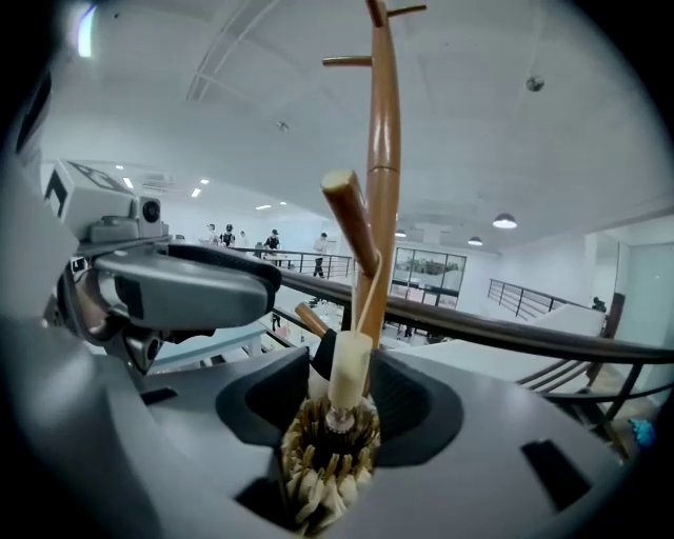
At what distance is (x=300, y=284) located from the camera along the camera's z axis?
0.671m

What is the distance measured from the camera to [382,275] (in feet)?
0.446

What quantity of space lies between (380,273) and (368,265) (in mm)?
15

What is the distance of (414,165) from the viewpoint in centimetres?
302.2

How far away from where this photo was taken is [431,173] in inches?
120.46

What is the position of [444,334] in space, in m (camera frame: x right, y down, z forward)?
(0.305, 0.185, 0.393)

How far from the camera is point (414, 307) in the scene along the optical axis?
45.8cm

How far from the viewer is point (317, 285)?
24.80 inches

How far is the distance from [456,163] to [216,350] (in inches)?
172.74

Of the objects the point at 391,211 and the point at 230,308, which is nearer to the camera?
the point at 230,308

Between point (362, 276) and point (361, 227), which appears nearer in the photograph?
point (361, 227)

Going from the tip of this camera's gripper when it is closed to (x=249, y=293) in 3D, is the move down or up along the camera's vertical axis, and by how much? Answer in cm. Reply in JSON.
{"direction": "up", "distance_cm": 4.2}

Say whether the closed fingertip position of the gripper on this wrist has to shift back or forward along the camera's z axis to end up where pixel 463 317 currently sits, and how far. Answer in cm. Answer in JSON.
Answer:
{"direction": "forward", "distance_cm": 27.4}

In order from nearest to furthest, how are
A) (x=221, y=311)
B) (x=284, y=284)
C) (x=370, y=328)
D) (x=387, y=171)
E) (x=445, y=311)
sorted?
(x=221, y=311), (x=387, y=171), (x=370, y=328), (x=445, y=311), (x=284, y=284)

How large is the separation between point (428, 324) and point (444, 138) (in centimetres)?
348.5

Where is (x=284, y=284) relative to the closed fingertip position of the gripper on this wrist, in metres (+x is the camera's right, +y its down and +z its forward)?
(-0.253, 0.014, 0.618)

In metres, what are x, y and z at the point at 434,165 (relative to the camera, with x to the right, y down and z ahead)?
(2.086, -2.316, 2.814)

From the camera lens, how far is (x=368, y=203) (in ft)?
0.444

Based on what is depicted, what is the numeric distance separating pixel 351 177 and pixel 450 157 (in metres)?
3.973

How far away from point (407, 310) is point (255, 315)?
1.549 ft

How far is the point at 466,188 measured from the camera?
304.6cm

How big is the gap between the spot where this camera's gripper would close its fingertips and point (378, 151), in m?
0.168

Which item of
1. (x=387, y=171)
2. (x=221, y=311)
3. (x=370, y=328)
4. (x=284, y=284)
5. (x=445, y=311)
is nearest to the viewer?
(x=221, y=311)

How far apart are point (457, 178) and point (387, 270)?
4397mm

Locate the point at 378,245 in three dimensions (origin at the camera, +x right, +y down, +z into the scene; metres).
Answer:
(0.033, -0.021, 0.130)

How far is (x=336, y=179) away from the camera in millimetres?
61

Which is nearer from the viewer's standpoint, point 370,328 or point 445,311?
point 370,328
